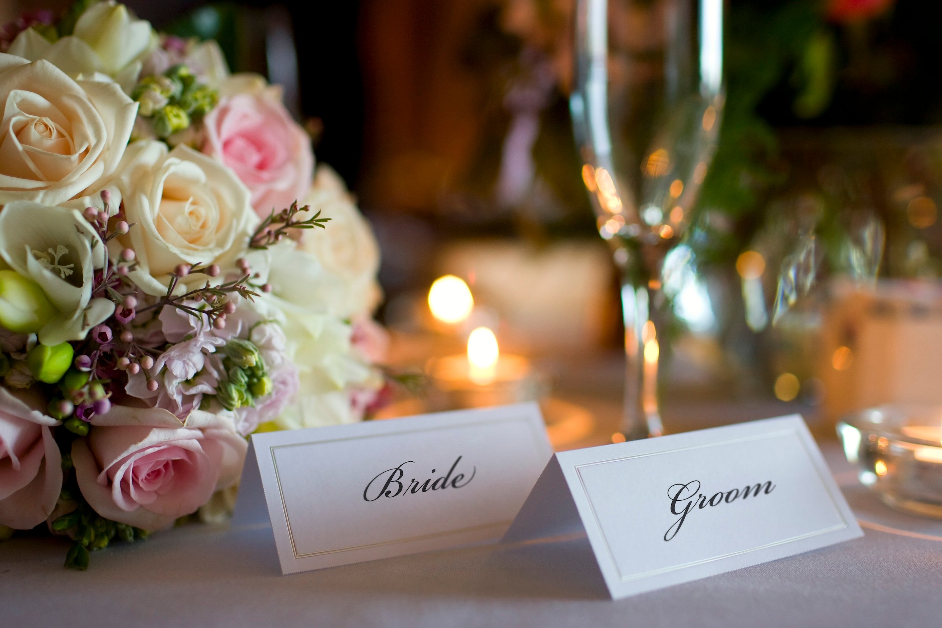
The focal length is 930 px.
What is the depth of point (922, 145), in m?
0.516
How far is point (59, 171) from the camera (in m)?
0.299
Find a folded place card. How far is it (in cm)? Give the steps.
Pixel: (690, 503)
Opposite edges: (515, 520), (838, 492)
Size in the image = sqrt((838 - 515)**2 + (520 - 492)**2) = 324 px
Actual size ~ 10.6 cm
Depth = focal length * actual size / size in the image = 930 * 10.6 / 324 = 30.4 cm
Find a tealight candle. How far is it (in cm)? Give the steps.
Pixel: (482, 376)
Opposite edges: (429, 376), (537, 376)
Size in the image = 537 - 429 = 108 px
Actual size ~ 5.9 cm
Depth = focal length * actual size / size in the image = 930 * 5.9 / 108 = 50.8 cm
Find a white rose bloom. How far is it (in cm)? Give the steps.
Pixel: (180, 212)
Opposite edges: (140, 142), (223, 272)
Size in the image = sqrt((223 - 140)**2 + (272 - 142)**2) = 154 px
Actual size ~ 5.2 cm
Depth = focal length * actual size / size in the image = 930 * 5.2 / 154 = 31.4 cm
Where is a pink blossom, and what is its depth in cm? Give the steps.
Pixel: (155, 464)
Opposite edges: (75, 474), (245, 451)
Size in the image = sqrt((245 - 75)**2 + (474 - 451)**2) = 172 px
Actual size ~ 5.7 cm
Depth = focal length * actual size / size in the image = 930 * 5.7 / 172 = 30.8 cm
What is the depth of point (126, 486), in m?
0.307
